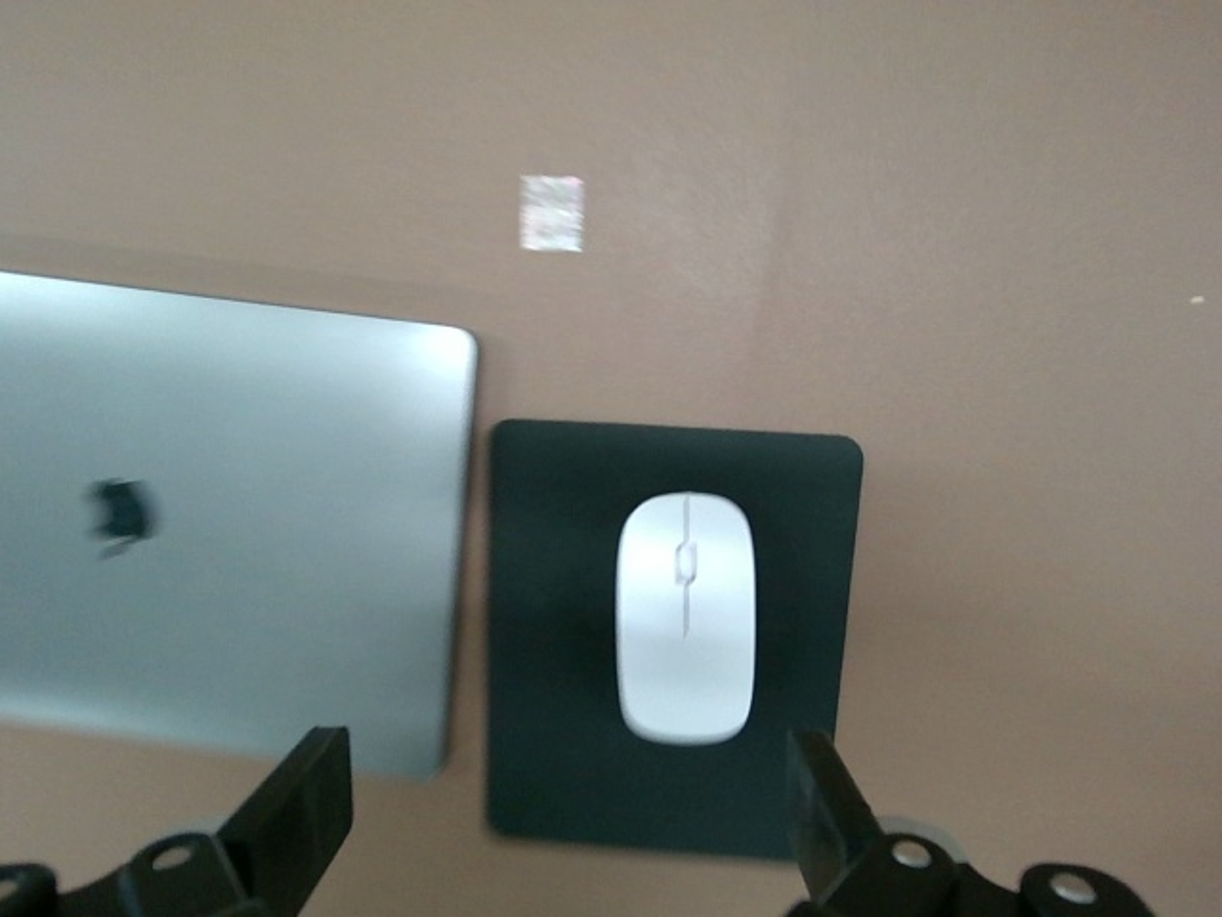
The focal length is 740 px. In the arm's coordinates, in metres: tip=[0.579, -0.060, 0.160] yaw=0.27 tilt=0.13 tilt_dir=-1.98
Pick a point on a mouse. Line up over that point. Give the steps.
Mouse: pixel (684, 562)
Spot straight below the gripper: (623, 541)
Offset right in the image ≈ 0.026 m
Offset up in the image ≈ -0.008 m
Image right, in the arm's axes = (cos(yaw), sin(yaw)) = (cos(0.27), sin(0.27)) = (0.964, 0.267)
Image up, in the arm's axes = (-sin(yaw), cos(yaw)) = (-0.267, 0.964)
Move = offset right * image right + offset up * image up = 0.026 * (0.964, 0.267) + (-0.008) * (-0.267, 0.964) = (0.027, -0.001) m
Goal = tip + move = (0.579, -0.060) + (0.027, -0.001) = (0.606, -0.061) m
Length of the move = sqrt(0.027^2 + (-0.001)^2) = 0.027 m
Lined up to begin with (within 0.02 m)? 0.027 >= 0.02, so no
